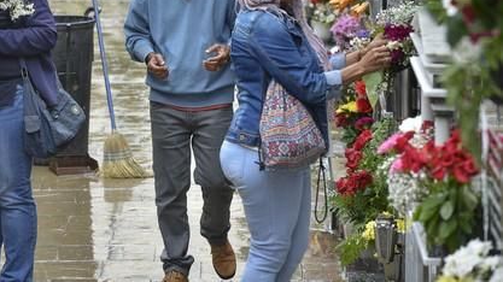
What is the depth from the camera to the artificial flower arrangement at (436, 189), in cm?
907.0
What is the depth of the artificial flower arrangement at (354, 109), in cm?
1681.2
